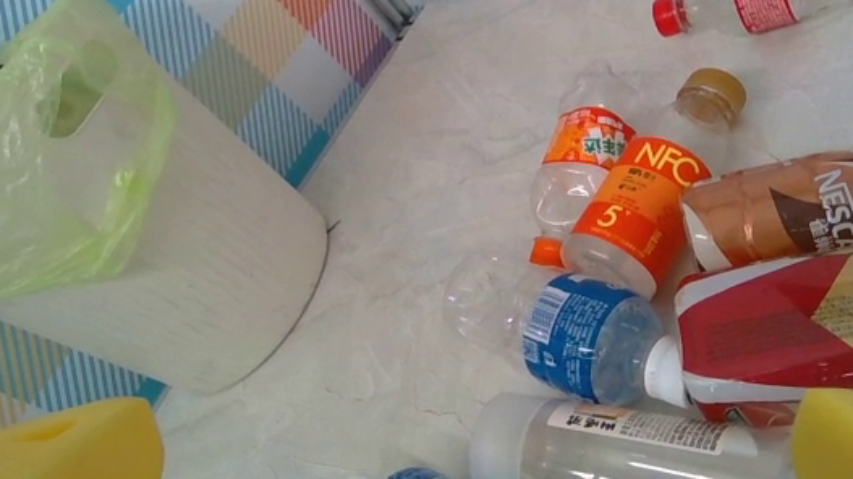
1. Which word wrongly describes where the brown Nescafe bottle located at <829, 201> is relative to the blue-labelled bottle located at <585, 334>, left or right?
left
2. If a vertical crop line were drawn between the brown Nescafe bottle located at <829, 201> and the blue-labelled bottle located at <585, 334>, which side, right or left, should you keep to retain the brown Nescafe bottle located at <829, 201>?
right
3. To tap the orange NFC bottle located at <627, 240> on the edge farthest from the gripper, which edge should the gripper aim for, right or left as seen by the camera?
right
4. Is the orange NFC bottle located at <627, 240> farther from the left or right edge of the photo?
left
